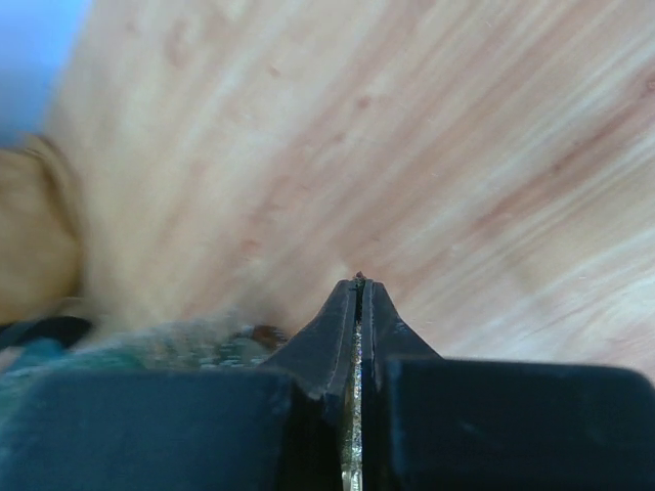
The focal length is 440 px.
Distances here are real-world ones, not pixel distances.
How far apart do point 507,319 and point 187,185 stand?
292 mm

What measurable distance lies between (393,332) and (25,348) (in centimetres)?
45.0

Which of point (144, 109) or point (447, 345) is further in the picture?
point (144, 109)

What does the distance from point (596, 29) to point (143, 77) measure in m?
0.384

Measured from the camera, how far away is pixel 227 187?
1.213 ft

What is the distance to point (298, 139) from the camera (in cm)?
32.0

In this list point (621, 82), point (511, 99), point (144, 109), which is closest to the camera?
point (621, 82)

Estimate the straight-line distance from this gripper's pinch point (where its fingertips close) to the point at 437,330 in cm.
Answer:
13.7

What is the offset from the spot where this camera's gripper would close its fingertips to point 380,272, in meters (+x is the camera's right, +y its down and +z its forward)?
(0.030, 0.001, 0.138)

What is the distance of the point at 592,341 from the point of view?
0.214 m

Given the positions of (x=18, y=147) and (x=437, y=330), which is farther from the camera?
(x=18, y=147)

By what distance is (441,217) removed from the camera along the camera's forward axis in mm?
258

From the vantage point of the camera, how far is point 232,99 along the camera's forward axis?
35.8 cm

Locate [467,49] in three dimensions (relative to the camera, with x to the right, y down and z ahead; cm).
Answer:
(7.9, -11.0, 24.1)

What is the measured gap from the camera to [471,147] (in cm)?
24.4

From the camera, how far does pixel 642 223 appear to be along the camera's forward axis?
0.197m

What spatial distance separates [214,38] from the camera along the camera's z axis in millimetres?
365

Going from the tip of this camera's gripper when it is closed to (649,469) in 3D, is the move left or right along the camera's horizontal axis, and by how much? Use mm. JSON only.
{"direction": "right", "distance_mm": 17}

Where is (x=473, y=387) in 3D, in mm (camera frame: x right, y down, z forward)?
(11, 11, 32)

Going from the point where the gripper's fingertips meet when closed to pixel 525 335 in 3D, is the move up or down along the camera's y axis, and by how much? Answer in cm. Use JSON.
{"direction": "down", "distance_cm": 3.2}

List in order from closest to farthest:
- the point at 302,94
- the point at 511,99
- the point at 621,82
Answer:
the point at 621,82 < the point at 511,99 < the point at 302,94

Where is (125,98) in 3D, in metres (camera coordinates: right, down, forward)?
(-0.201, -0.147, 0.451)

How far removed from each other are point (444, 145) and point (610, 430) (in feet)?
0.787

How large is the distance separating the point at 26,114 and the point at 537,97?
61.3 cm

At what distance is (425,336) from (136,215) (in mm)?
324

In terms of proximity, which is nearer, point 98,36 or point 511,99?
point 511,99

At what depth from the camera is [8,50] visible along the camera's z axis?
507 mm
